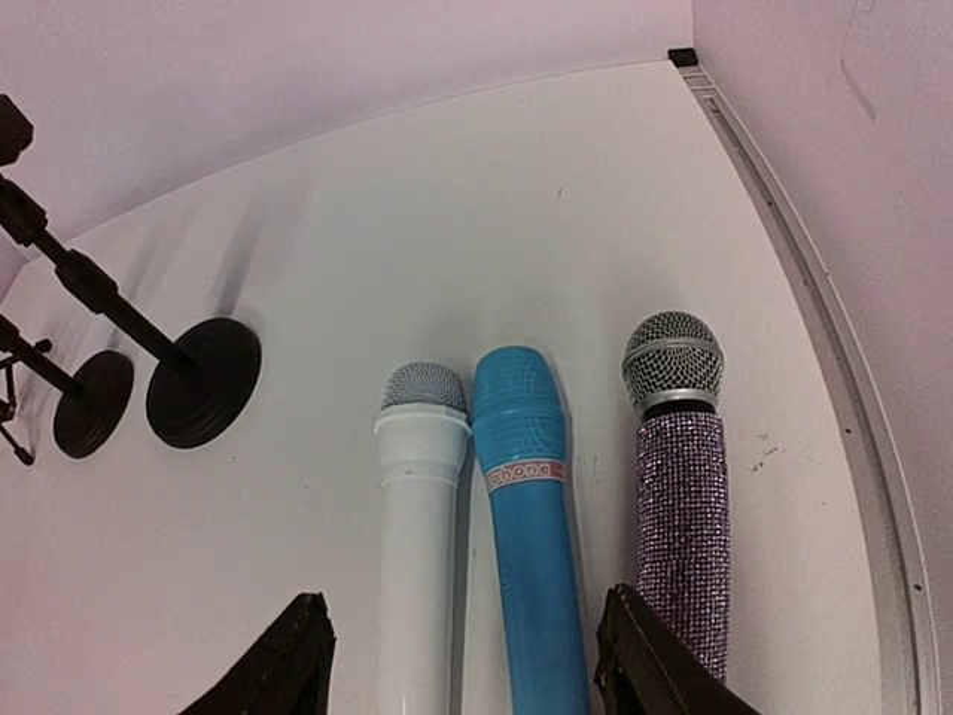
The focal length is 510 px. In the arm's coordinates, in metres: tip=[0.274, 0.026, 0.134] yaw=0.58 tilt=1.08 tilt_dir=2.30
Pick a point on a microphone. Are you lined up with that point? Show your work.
Microphone: at (517, 413)
Where the gripper would land if lowered straight down: (543, 640)
Gap right in the picture ≈ -0.002 m
Gap up in the picture ≈ 0.099 m
Picture right, in the arm's axes = (cos(yaw), sin(yaw)) = (cos(0.58), sin(0.58)) = (0.836, 0.548)
Picture up, in the arm's axes = (-sin(yaw), cos(yaw)) = (-0.548, 0.836)
Move = gap right × picture right + gap up × picture up = -0.002 × (0.836, 0.548) + 0.099 × (-0.548, 0.836) = (-0.056, 0.082) m
Target = tip + move = (0.274, 0.026) + (-0.056, 0.082) = (0.218, 0.108) m
Distance to move = √((-0.056)² + 0.082²) = 0.099 m
Lined up (within 0.02 m)? 0.099 ≥ 0.02, so no
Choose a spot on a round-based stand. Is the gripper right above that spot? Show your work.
Round-based stand: at (189, 410)
Where the gripper would land if lowered straight down: (543, 640)
Gap right in the picture ≈ -0.239 m
Gap up in the picture ≈ 0.150 m
Picture right, in the arm's axes = (cos(yaw), sin(yaw)) = (cos(0.58), sin(0.58)) = (0.836, 0.548)
Picture up, in the arm's axes = (-sin(yaw), cos(yaw)) = (-0.548, 0.836)
Move = gap right × picture right + gap up × picture up = -0.239 × (0.836, 0.548) + 0.150 × (-0.548, 0.836) = (-0.282, -0.006) m
Target = tip + move = (0.274, 0.026) + (-0.282, -0.006) = (-0.008, 0.020) m
Distance to move = √((-0.282)² + (-0.006)²) = 0.282 m
Lined up (within 0.02 m)? 0.282 ≥ 0.02, so no
